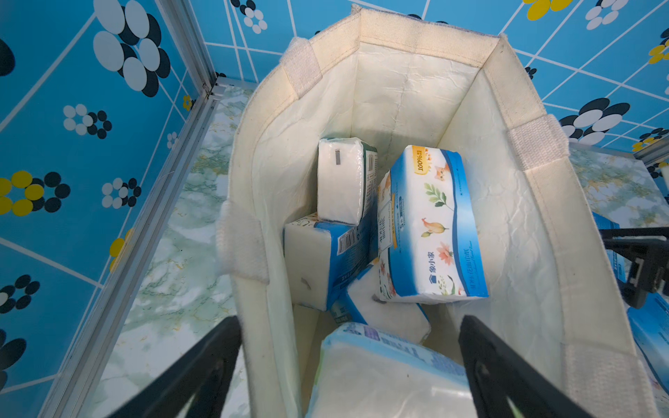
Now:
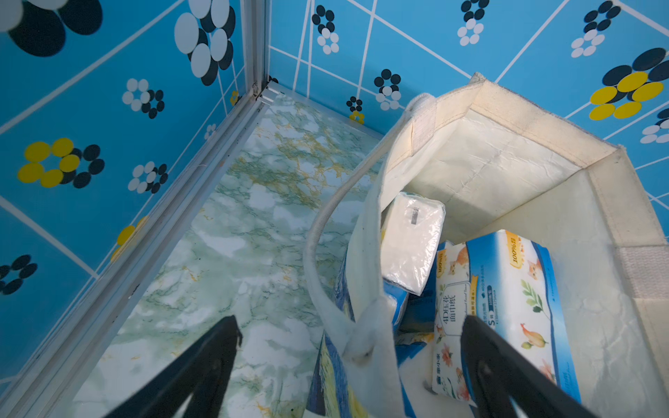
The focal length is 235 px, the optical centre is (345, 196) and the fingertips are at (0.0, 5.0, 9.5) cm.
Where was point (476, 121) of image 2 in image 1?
[374, 52]
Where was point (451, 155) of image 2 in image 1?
[369, 93]
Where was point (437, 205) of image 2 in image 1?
[354, 141]
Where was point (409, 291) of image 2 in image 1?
[349, 224]
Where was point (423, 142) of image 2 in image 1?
[309, 84]
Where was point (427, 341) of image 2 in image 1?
[374, 263]
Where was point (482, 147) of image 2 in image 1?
[390, 77]
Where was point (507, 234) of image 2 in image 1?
[413, 148]
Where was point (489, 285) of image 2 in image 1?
[400, 196]
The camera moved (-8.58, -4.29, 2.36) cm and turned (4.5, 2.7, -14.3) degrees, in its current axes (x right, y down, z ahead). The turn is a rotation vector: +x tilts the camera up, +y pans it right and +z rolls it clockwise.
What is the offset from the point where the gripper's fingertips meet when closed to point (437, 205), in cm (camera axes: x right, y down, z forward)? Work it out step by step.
Same point in image 1: (354, 141)
Lens distortion: small
Without the rotation = (354, 141) rotated by (-4.5, -2.7, 14.3) degrees = (354, 163)
Shift in x = 354 - 437 = -83 px
Pixels from centre = 354 - 345 = 9 px
Depth = (focal length * move right - pixels from centre * move ahead) / shift = (235 * (-8.58) - 9 * 2.36) / (-83) = (-2016.3 - 21.24) / (-83) = -2037.54 / (-83) = 24.5 cm
Right of the camera = (x - centre x) * depth / focal length = (437 - 345) * 24.5 / 235 = 9.6 cm
Down from the camera = (y - centre y) * depth / focal length = (205 - 196) * 24.5 / 235 = 0.9 cm
From the fingertips = (right, down, depth) - fingertips = (9.6, 0.9, 24.5) - (0.0, 5.0, 9.5) = (9.6, -4.1, 15.0) cm
Is that point where the fingertips would close? no
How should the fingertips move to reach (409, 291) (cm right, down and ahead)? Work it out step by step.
Same point in image 1: (349, 224)
Lens distortion: small
Without the rotation = (349, 224) rotated by (-4.5, -2.7, 14.3) degrees = (329, 242)
Shift in x = 329 - 409 = -80 px
Pixels from centre = 329 - 345 = -16 px
Depth = (focal length * move right - pixels from centre * move ahead) / shift = (235 * (-8.58) - (-16) * 2.36) / (-80) = (-2016.3 - (-37.76)) / (-80) = -1978.54 / (-80) = 24.7 cm
Right of the camera ≈ 6.8 cm
Down from the camera ≈ 9.4 cm
From the fingertips = (right, down, depth) - fingertips = (6.8, 9.4, 24.7) - (0.0, 5.0, 9.5) = (6.8, 4.4, 15.2) cm
Is that point where the fingertips would close? no
